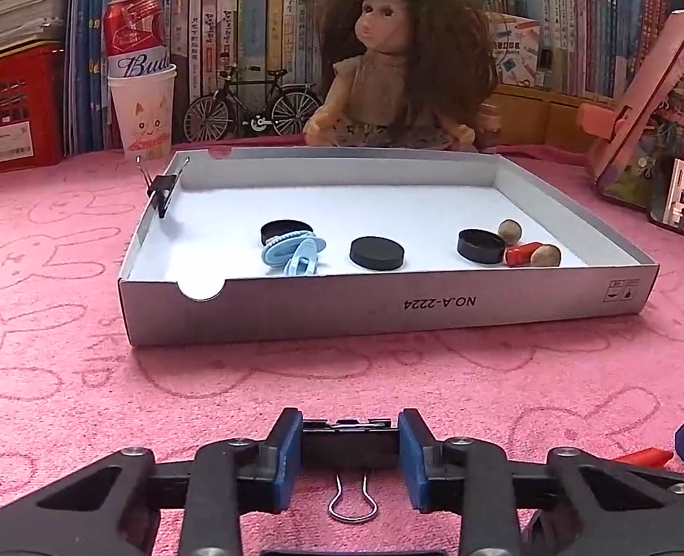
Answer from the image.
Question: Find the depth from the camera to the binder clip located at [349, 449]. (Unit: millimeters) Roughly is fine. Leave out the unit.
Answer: 145

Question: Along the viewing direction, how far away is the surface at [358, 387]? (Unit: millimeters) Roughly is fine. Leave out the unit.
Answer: 200

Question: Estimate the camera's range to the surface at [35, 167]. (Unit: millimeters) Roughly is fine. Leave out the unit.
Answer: 486

